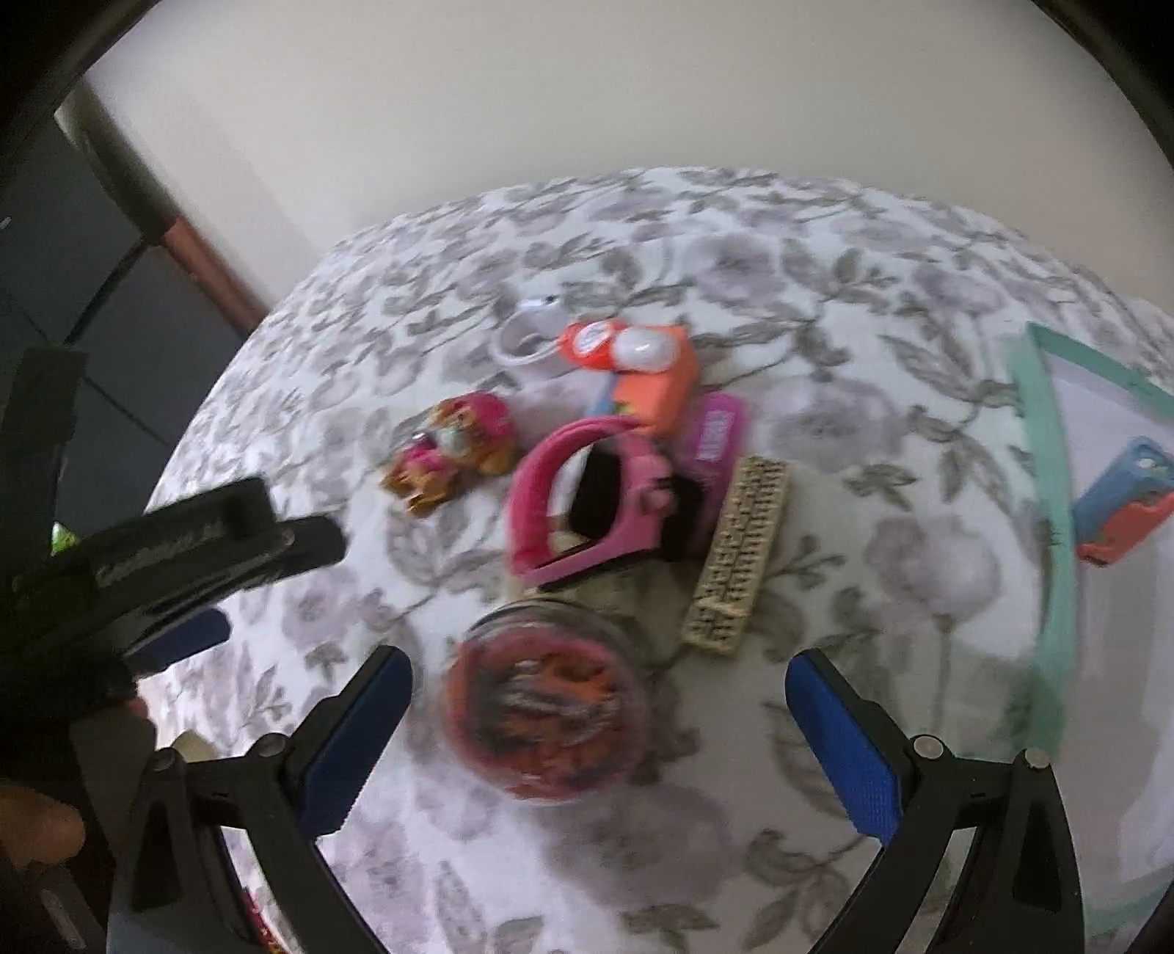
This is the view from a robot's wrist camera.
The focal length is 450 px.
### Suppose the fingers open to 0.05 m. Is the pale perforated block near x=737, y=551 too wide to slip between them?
nope

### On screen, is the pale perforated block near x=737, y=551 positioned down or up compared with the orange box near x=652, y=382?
down

